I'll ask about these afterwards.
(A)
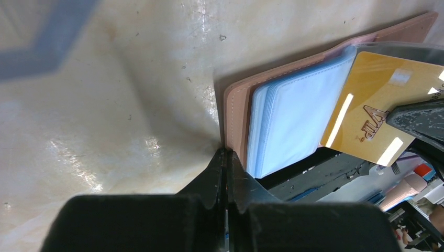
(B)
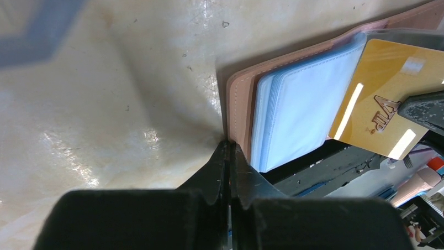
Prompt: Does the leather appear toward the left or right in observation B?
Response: Right.

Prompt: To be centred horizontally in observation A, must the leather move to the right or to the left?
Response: Left.

